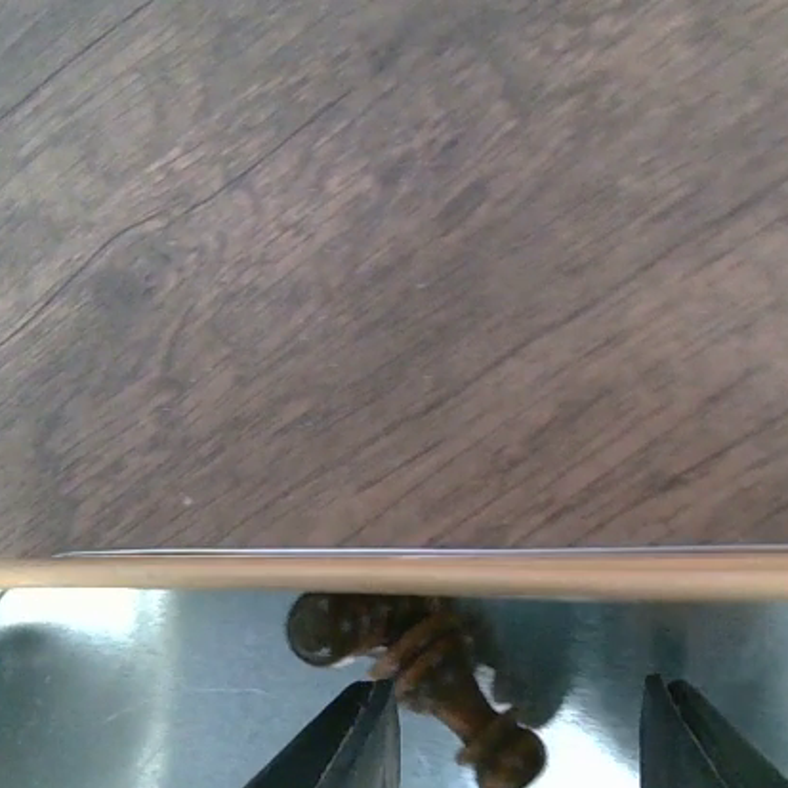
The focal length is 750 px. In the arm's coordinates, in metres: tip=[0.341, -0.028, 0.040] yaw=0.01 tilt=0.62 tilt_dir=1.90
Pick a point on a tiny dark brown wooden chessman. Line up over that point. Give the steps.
Tiny dark brown wooden chessman: at (418, 640)
Spot straight below the gripper: (549, 696)
Error right in the image ≈ -0.017 m
Error up in the image ≈ 0.009 m
Image right, in the arm's axes = (cos(yaw), sin(yaw)) = (cos(0.01), sin(0.01)) = (1.000, 0.010)
Image up, in the arm's axes = (-sin(yaw), cos(yaw)) = (-0.010, 1.000)
Move = error right · image right + error up · image up = -0.017 · (1.000, 0.010) + 0.009 · (-0.010, 1.000) = (-0.017, 0.009) m
Goal = tip + move = (0.341, -0.028) + (-0.017, 0.009) = (0.324, -0.019) m
Length of the move = √((-0.017)² + 0.009²) = 0.019 m
Lined up before the move (within 0.02 m)? 0.019 < 0.02, so yes
